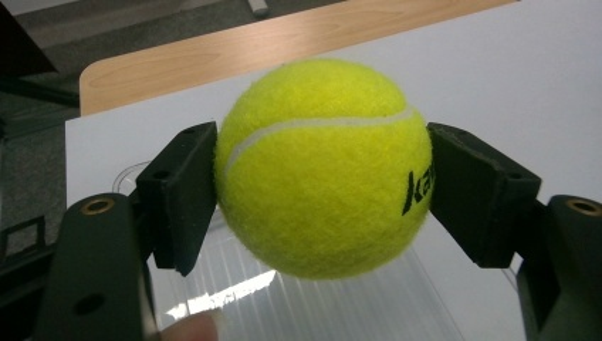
- depth reading for the tennis ball at (323, 166): 6 centimeters.
- measured depth of the spot at (503, 253): 8 centimeters.
- farther-by the spot at (182, 36) vs the spot at (550, 91): 109 centimeters.
- depth order the spot at (149, 226) vs the spot at (357, 16) - farther: The spot at (357, 16).
- the spot at (344, 43) camera distance: 35 centimeters.
- the spot at (513, 289) distance from lens: 20 centimeters.
- the tennis ball at (323, 166) to the spot at (503, 253) dist: 6 centimeters.
